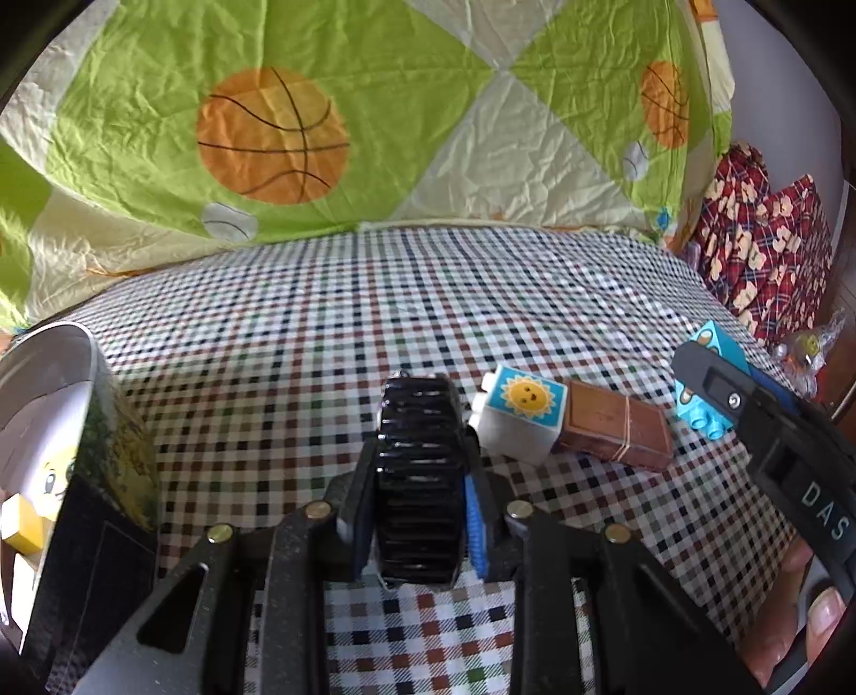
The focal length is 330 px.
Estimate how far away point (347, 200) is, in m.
0.317
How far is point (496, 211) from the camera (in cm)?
37.4
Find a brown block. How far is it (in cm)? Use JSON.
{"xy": [616, 428], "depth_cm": 15.0}
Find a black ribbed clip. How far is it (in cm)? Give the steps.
Position in the image: (418, 417)
Edge pixels: (375, 477), (464, 483)
Size in the image = √((464 - 375)² + (483 - 477)²) = 89 px
Physical size ≈ 2.7 cm
Depth = focal length × physical size / size in the image = 330 × 2.7 / 89 = 10.0 cm
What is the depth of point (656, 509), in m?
0.130
